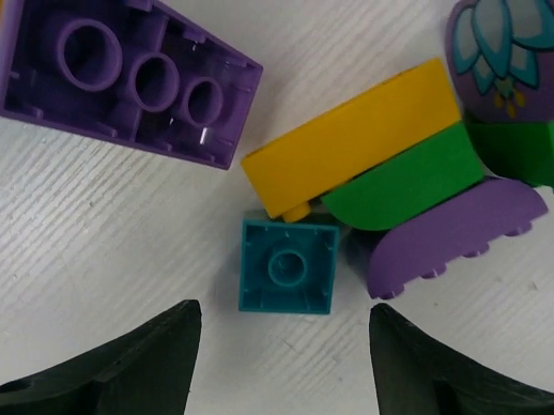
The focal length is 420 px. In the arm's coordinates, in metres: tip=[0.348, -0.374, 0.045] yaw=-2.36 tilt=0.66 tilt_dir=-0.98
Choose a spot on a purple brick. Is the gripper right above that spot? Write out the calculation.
Purple brick: at (122, 72)
Going straight down, the gripper lands at: (281, 311)
Offset right in the picture ≈ -0.038 m
Offset up in the picture ≈ 0.072 m
Picture right, in the arm's axes = (cos(yaw), sin(yaw)) = (cos(-2.36), sin(-2.36)) = (-0.710, -0.704)
Picture up, in the arm's axes = (-sin(yaw), cos(yaw)) = (0.704, -0.710)
Move = offset right × picture right + offset up × picture up = -0.038 × (-0.710, -0.704) + 0.072 × (0.704, -0.710) = (0.078, -0.024) m
Goal = tip + move = (0.348, -0.374) + (0.078, -0.024) = (0.426, -0.398) m
Distance to move = √(0.078² + (-0.024)²) = 0.082 m
Lined up (within 0.02 m)? 0.082 ≥ 0.02, so no
